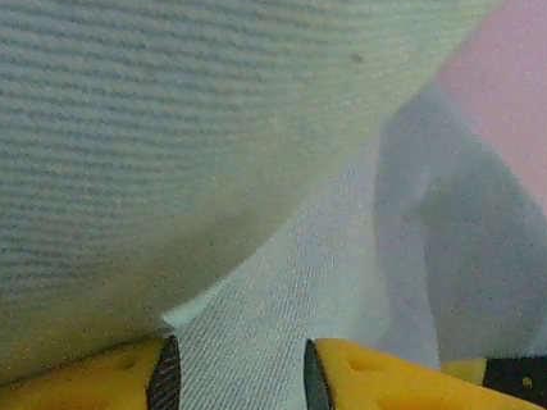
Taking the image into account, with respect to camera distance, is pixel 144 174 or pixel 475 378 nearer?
pixel 144 174

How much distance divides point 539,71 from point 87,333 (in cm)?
49.4

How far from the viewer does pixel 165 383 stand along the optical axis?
0.268ft

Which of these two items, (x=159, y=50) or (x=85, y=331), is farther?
(x=85, y=331)

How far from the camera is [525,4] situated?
457mm

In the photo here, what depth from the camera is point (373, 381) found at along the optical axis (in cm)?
7.4

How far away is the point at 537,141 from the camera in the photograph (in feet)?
1.576

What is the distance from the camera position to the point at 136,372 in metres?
0.075

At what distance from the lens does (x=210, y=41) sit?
49mm

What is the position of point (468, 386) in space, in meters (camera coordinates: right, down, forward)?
(0.027, 0.025, 0.074)

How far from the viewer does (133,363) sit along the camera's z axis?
79mm

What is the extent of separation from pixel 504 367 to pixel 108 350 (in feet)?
0.579

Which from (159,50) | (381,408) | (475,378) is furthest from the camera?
(475,378)

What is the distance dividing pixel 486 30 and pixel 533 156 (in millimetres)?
128

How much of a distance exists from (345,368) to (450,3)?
53 mm

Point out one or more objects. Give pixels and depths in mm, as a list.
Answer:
- trousers (146,99): 50 mm

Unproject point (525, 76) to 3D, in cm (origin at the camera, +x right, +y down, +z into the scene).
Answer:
(23.1, -11.9, 47.2)

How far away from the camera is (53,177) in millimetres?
51
